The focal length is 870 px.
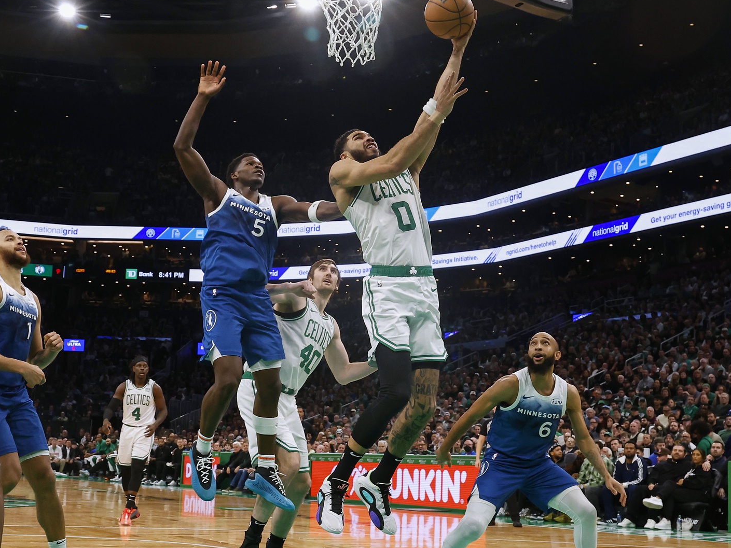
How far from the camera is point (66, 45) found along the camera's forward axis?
112 feet

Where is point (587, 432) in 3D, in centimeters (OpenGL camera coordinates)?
(159, -114, -642)

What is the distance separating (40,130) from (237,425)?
17469 mm

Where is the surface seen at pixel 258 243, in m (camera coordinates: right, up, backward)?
(-0.74, 0.21, -6.05)

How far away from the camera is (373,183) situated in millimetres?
5650

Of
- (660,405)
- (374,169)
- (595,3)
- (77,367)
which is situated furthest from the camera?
(77,367)

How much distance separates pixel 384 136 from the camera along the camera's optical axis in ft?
123

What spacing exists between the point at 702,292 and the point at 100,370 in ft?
85.0

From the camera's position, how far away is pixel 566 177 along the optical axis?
30.7m

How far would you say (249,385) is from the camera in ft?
25.3

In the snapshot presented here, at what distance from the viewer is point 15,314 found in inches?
212

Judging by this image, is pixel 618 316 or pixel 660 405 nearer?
pixel 660 405

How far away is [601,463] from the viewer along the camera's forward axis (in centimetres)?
647

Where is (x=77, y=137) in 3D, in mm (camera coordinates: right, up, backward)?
(-13530, 6443, -40335)

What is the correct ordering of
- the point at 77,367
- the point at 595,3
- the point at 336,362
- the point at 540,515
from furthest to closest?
the point at 77,367
the point at 595,3
the point at 540,515
the point at 336,362

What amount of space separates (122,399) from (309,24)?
21329mm

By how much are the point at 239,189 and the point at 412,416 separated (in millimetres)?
2046

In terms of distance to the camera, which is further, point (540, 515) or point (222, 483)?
point (222, 483)

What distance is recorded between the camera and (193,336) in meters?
41.4

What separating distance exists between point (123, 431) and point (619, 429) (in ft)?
30.4

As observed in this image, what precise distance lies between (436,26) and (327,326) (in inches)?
104

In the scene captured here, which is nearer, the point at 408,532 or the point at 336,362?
the point at 336,362

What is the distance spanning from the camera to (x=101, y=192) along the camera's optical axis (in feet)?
131
